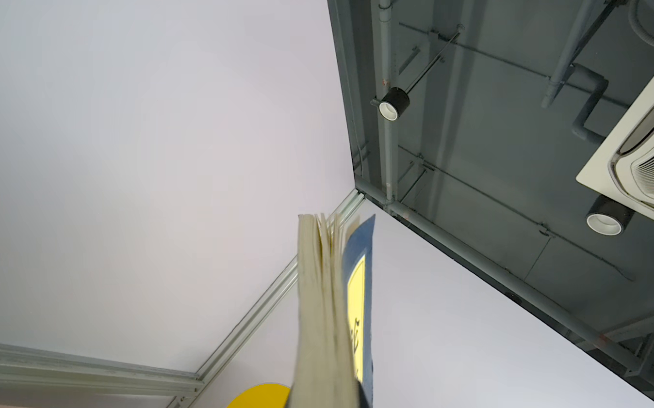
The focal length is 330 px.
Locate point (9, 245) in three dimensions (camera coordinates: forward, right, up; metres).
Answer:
(0.308, -0.300, -0.038)

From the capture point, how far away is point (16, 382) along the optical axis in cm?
35.8

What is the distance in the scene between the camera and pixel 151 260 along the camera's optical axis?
0.45m

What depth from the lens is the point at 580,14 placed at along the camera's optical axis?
4.616 feet

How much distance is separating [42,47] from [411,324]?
0.69 meters

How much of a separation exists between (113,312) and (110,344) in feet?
0.20

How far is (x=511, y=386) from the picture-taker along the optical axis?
610 mm

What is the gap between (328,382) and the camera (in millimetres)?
73

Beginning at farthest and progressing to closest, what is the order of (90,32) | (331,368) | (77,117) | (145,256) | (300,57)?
(300,57)
(145,256)
(77,117)
(90,32)
(331,368)

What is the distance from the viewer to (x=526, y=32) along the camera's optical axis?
7.185 feet

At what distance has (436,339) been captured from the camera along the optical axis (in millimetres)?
671

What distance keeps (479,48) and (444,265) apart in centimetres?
236.2

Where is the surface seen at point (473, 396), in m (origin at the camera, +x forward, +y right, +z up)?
(0.614, 0.280, -0.345)

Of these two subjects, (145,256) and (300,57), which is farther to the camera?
(300,57)

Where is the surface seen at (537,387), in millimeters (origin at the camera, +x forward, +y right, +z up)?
(602, 394, -323)

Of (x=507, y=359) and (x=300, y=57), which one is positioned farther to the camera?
(x=507, y=359)

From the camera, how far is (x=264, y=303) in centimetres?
74.9

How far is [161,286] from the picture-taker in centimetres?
48.7

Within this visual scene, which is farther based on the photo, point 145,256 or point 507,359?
point 507,359

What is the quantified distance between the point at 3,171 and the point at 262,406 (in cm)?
45.6

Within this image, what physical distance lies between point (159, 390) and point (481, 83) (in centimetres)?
292.9

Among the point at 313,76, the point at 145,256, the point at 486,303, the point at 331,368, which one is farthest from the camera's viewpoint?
the point at 486,303

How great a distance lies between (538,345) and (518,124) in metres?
2.52
